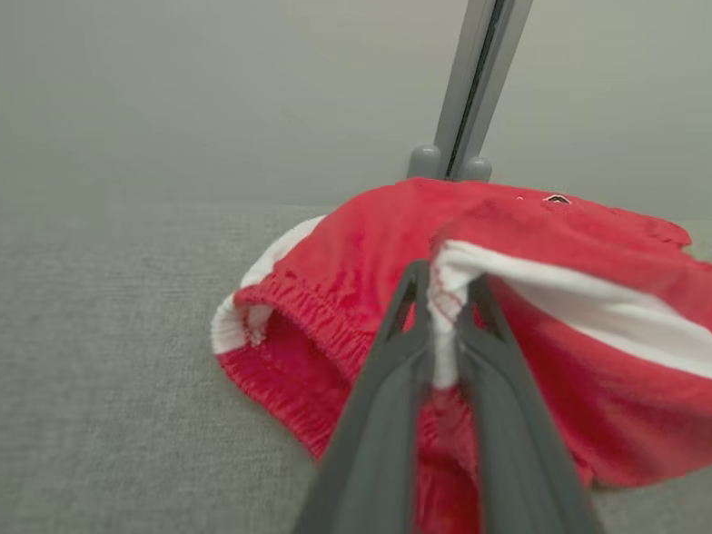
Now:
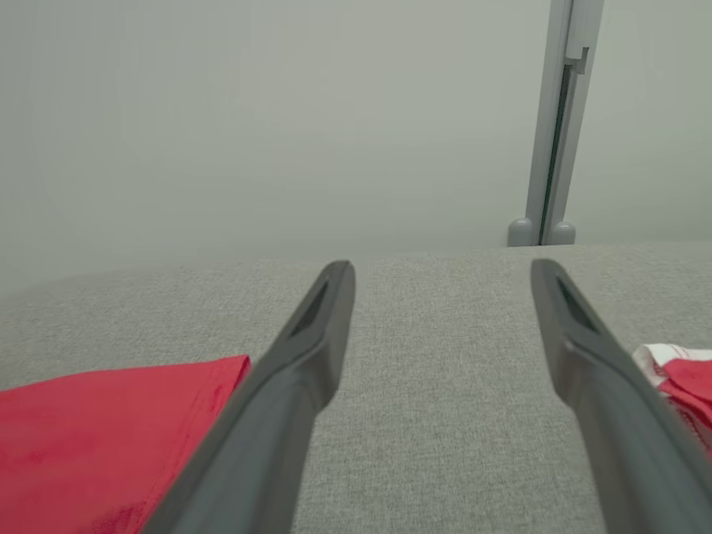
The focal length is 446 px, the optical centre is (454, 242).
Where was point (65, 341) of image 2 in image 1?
out of view
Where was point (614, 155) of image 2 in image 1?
[554, 82]
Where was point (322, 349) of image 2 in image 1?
on the gripper
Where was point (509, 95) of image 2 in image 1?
out of view
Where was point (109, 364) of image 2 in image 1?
out of view
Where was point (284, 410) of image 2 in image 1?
on the gripper
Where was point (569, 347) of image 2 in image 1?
on the gripper
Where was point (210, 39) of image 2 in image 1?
out of view
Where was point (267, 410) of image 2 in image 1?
on the gripper
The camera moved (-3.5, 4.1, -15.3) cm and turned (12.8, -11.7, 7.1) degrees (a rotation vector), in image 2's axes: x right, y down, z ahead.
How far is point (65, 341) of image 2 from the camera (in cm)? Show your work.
Same point in image 1: out of view, so can't triangulate
Estimated depth ~ 28.3 cm
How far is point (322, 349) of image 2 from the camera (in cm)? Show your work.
Same point in image 1: it moves with the camera, so can't triangulate
Estimated depth ~ 7.7 cm
